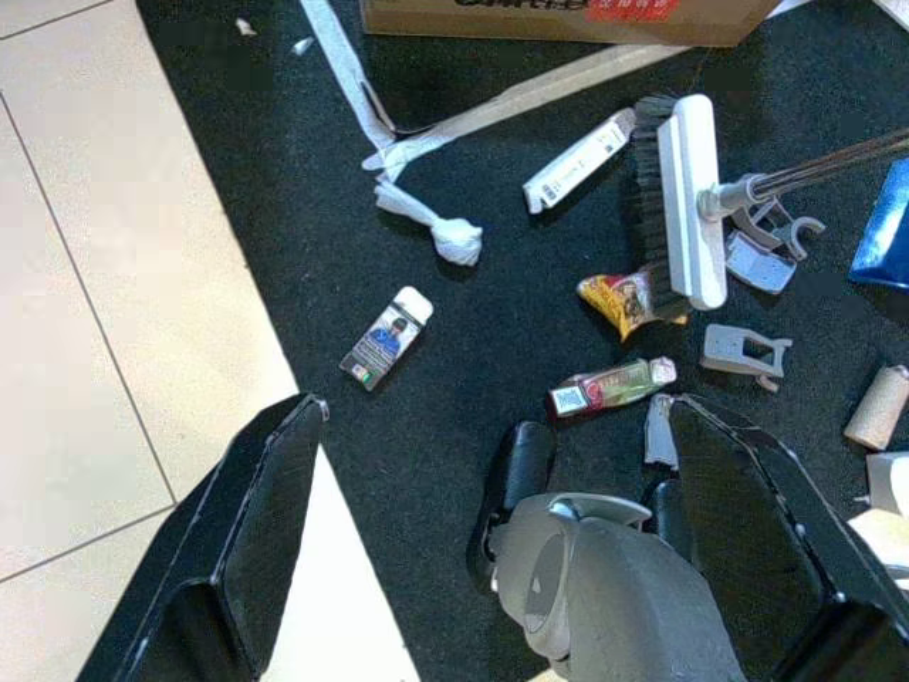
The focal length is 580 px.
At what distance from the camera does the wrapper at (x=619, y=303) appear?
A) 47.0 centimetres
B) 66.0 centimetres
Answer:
B
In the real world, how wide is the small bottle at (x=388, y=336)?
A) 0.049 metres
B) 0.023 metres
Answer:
A
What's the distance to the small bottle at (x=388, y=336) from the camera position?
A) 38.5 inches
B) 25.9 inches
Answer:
B
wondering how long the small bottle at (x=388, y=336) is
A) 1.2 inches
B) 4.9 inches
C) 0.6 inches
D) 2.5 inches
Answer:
B
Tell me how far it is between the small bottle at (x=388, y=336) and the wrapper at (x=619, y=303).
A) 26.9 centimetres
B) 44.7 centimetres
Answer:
A
